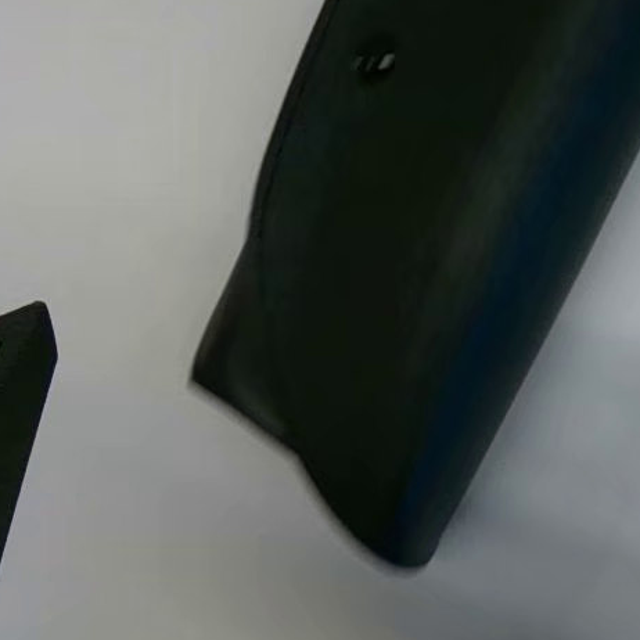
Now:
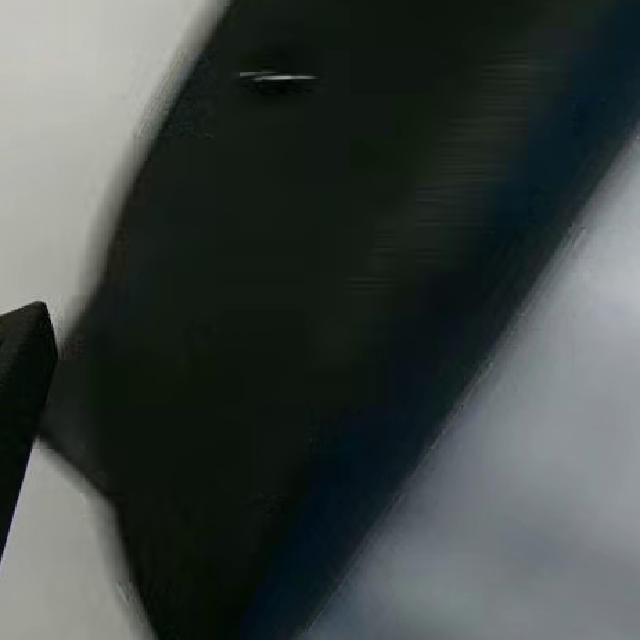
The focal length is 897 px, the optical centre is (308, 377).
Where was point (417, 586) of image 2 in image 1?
[541, 495]
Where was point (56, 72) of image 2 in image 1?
[171, 115]
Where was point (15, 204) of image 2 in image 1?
[152, 229]
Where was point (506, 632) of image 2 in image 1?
[623, 523]
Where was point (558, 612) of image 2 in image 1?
out of view
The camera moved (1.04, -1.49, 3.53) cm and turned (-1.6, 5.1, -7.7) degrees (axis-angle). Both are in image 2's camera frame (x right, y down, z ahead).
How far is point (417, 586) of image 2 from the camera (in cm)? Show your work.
Same point in image 1: (541, 495)
Lens distortion: small
Corrected for the turn = (541, 495) rotated by (1.6, -5.1, 7.7) degrees = (441, 492)
Disparity in y = 492 - 586 = -94 px
Pixels from centre = 492 - 377 = 115 px
Depth = (focal length · move down - pixels from centre · move ahead) / disparity = (897 · (-1.49) - 115 · 3.53) / (-94) = (-1336.53 - 405.95) / (-94) = -1742.48 / (-94) = 18.5 cm
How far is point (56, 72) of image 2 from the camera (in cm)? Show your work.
Same point in image 1: (171, 115)
Lens distortion: small
Corrected for the turn = (171, 115) rotated by (1.6, -5.1, 7.7) degrees = (126, 61)
Disparity in x = 126 - 56 = 70 px
Pixels from centre = 126 - 308 = -182 px
Depth = (focal length · move right - pixels from centre · move ahead) / disparity = (897 · 1.04 - (-182) · 3.53) / 70 = (932.88 - (-642.46)) / 70 = 1575.34 / 70 = 22.5 cm
